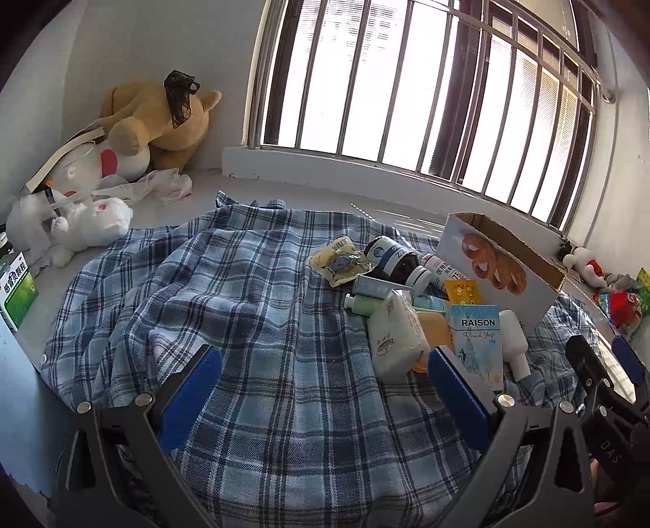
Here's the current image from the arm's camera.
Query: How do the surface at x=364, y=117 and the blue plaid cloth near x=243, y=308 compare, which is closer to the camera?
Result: The closer one is the blue plaid cloth near x=243, y=308.
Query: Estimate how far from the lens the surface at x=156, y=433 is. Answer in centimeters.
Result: The surface at x=156, y=433 sits about 5.1 cm away.
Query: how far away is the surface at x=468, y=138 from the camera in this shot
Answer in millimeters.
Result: 565 mm.
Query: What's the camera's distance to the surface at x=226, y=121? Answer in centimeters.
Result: Approximately 60.3 cm.
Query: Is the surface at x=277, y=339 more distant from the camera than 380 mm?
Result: No
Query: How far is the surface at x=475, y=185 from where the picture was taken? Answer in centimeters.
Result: 65.1 cm from the camera.
